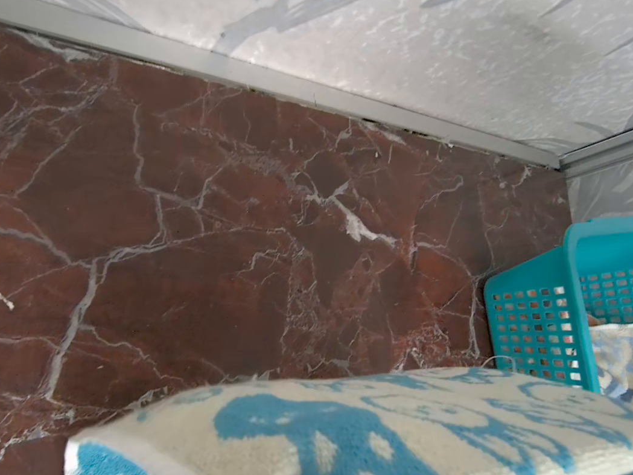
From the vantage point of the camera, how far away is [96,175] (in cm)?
25.5

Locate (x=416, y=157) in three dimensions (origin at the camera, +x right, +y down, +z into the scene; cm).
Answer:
(10.3, -7.7, 46.6)

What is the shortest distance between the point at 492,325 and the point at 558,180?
0.959 feet

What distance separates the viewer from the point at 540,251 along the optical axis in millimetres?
586

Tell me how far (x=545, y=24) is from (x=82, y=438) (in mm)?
481

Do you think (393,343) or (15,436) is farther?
(393,343)

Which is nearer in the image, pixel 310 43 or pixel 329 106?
pixel 310 43

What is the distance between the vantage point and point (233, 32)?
34.4 cm

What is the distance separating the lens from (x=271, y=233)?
33.0 centimetres

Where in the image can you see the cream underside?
[372, 457]

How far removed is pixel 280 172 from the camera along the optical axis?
34.9cm

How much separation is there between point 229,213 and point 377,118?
21.4 centimetres

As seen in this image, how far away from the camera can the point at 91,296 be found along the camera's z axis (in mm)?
236

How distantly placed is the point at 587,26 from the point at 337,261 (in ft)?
1.00

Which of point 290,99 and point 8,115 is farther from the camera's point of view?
point 290,99

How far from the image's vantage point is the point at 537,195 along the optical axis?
61.2 centimetres

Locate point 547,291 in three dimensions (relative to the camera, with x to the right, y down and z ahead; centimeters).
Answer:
(21.8, 5.1, 42.3)

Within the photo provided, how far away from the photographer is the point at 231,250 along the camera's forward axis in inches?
11.98
